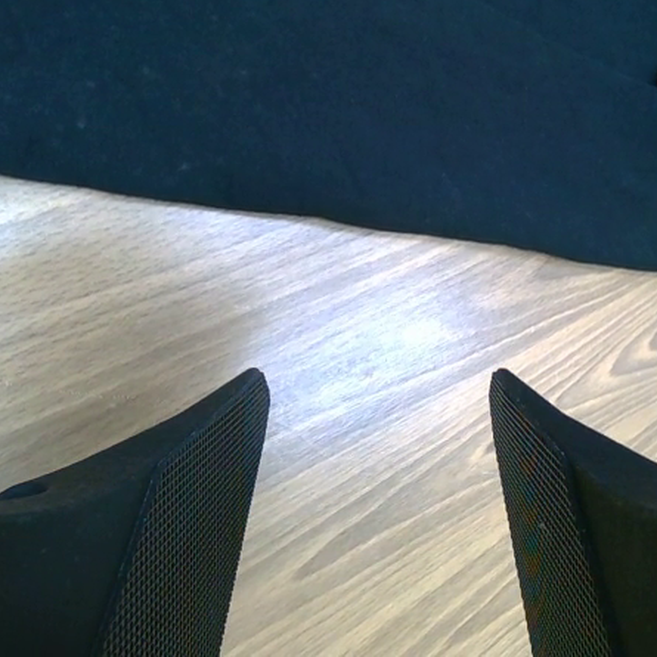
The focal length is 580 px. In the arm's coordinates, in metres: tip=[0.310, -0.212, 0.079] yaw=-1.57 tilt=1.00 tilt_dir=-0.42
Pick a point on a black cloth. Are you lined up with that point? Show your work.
Black cloth: at (653, 109)
Spot straight below the gripper: (281, 354)
Error right in the image ≈ 0.198 m
Error up in the image ≈ 0.119 m
Image right, in the arm's axes = (cos(yaw), sin(yaw)) = (cos(-1.57), sin(-1.57)) = (0.001, -1.000)
Image up, in the arm's axes = (-sin(yaw), cos(yaw)) = (1.000, 0.001)
Move = error right · image right + error up · image up = 0.198 · (0.001, -1.000) + 0.119 · (1.000, 0.001) = (0.119, -0.198) m
Target = tip + move = (0.310, -0.212) + (0.119, -0.198) = (0.429, -0.410) m
Distance to move = √(0.119² + (-0.198)²) = 0.231 m
Lined up (within 0.02 m)? 0.231 ≥ 0.02, so no
